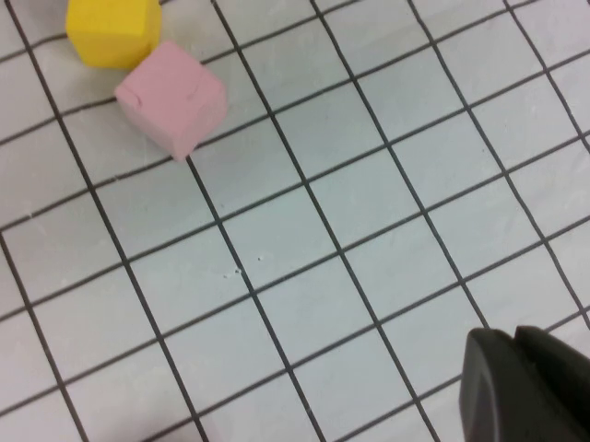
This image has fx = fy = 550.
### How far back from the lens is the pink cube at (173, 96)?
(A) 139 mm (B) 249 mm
B

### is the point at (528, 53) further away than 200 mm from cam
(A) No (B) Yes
B

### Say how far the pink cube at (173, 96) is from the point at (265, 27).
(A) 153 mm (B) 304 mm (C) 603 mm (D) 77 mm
D

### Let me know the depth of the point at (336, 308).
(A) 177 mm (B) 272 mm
B

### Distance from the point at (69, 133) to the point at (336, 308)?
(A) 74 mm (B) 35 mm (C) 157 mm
C

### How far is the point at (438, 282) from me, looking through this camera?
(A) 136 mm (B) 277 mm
B

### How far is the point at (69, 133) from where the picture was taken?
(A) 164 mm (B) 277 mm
B

